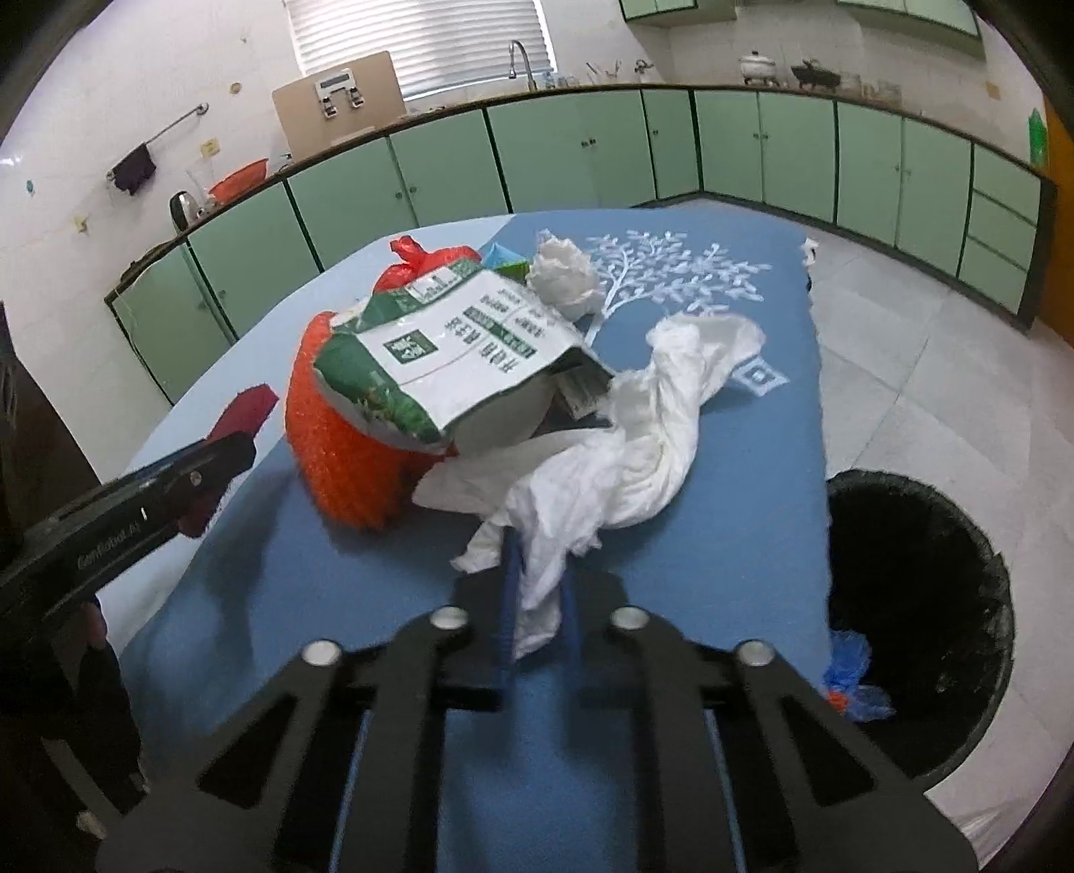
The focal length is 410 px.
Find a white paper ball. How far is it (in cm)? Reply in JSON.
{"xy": [561, 276], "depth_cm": 22.1}
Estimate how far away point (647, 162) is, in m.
1.83
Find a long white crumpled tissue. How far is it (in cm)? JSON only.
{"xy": [638, 464], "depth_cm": 12.8}
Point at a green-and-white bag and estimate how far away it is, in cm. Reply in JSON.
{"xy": [464, 343], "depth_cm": 12.6}
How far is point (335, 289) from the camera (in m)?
0.43
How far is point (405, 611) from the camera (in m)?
0.13
